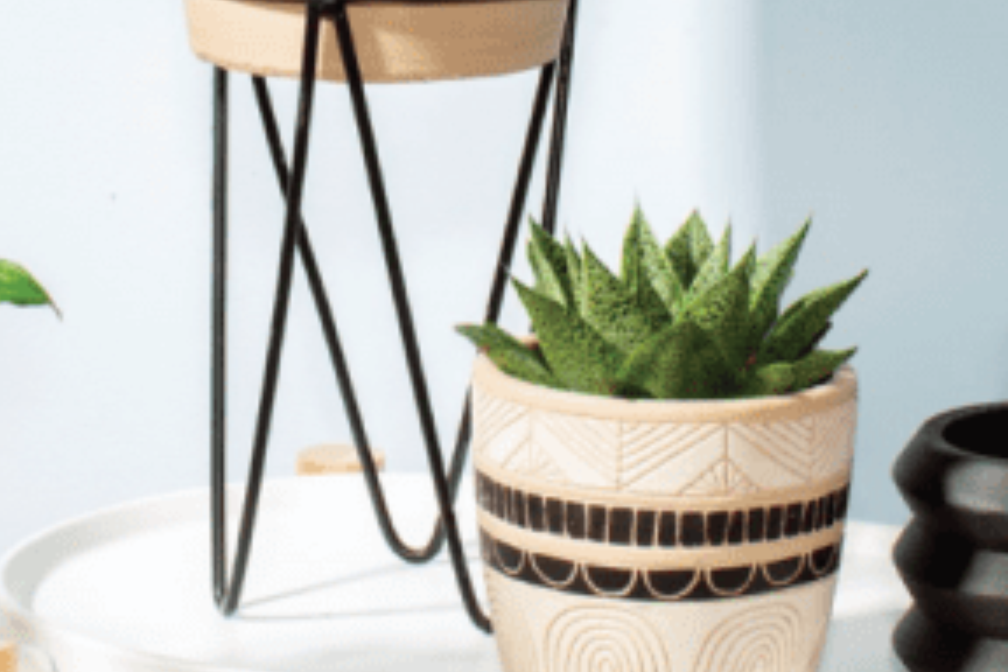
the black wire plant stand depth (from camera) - 1160 millimetres
